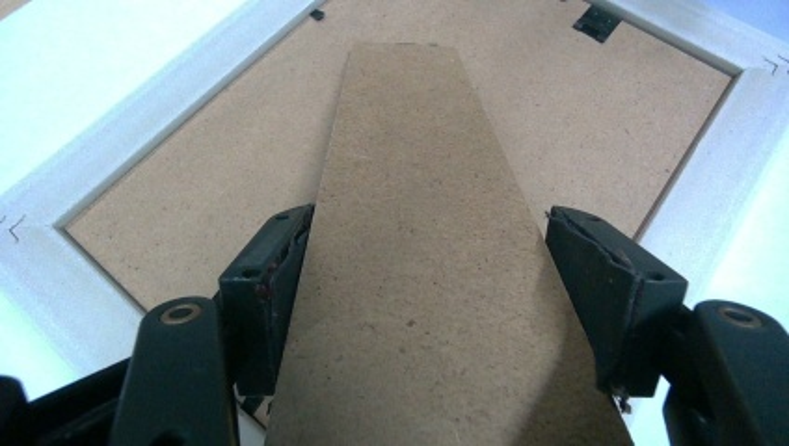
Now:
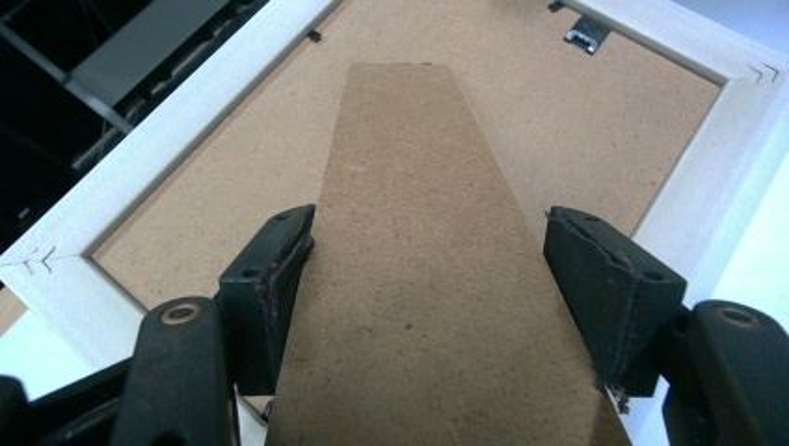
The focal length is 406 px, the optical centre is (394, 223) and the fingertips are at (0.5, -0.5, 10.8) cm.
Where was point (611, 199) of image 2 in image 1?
[624, 185]
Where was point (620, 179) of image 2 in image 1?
[633, 165]
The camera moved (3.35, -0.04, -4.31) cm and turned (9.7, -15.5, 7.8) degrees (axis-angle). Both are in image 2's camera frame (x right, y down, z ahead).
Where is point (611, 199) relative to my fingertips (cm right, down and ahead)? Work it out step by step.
In image 1: (624, 185)
Lens distortion: small
Corrected for the turn = (624, 185) rotated by (-9.7, 15.5, -7.8) degrees = (792, 207)
Parallax in x = 792 − 611 = 181 px
Pixels from centre = 792 − 394 = 398 px
Depth = (focal length × move right − pixels from centre × move ahead) ÷ parallax = (406 × 3.35 − 398 × (-4.31)) ÷ 181 = (1360.1 − (-1715.38)) ÷ 181 = 3075.48 ÷ 181 = 17.0 cm
Right of the camera = (x − centre x) × depth ÷ focal length = (611 − 394) × 17.0 ÷ 406 = 9.1 cm
Down from the camera = (y − centre y) × depth ÷ focal length = (199 − 223) × 17.0 ÷ 406 = -1.0 cm
Offset = (right, down, depth) − fingertips = (9.1, -1.0, 17.0) − (0.5, -0.5, 10.8) = (8.6, -0.5, 6.2) cm
Is that point where the fingertips would close? no
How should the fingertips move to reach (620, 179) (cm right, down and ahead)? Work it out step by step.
In image 1: (633, 165)
Lens distortion: small
Corrected for the turn = (633, 165) rotated by (-9.7, 15.5, -7.8) degrees = (798, 182)
Parallax in x = 798 − 620 = 178 px
Pixels from centre = 798 − 394 = 404 px
Depth = (focal length × move right − pixels from centre × move ahead) ÷ parallax = (406 × 3.35 − 404 × (-4.31)) ÷ 178 = (1360.1 − (-1741.24)) ÷ 178 = 3101.34 ÷ 178 = 17.4 cm
Right of the camera = (x − centre x) × depth ÷ focal length = (620 − 394) × 17.4 ÷ 406 = 9.7 cm
Down from the camera = (y − centre y) × depth ÷ focal length = (179 − 223) × 17.4 ÷ 406 = -1.9 cm
Offset = (right, down, depth) − fingertips = (9.7, -1.9, 17.4) − (0.5, -0.5, 10.8) = (9.2, -1.4, 6.6) cm
Is that point where the fingertips would close? no
